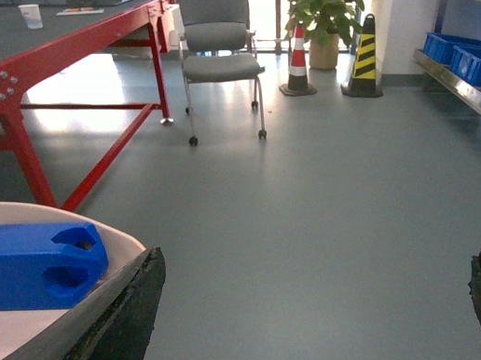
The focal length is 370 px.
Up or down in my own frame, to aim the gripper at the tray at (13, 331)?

Down

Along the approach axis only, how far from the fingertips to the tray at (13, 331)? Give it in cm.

7.7 centimetres

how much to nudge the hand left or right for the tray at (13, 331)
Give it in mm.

Left 186 millimetres

